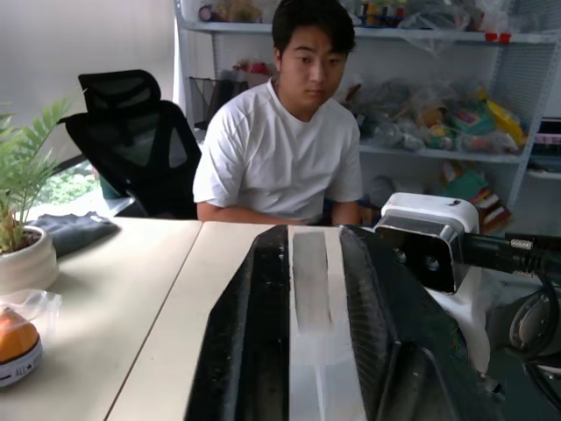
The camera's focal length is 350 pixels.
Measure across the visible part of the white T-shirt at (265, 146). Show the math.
Real span ≈ 47.2 cm
Edge pixels: (206, 136), (358, 164)
Apparent span = √((358 − 206)² + (164 − 136)²) = 155 px
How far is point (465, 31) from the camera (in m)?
1.376
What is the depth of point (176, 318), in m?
0.453
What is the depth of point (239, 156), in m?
0.928
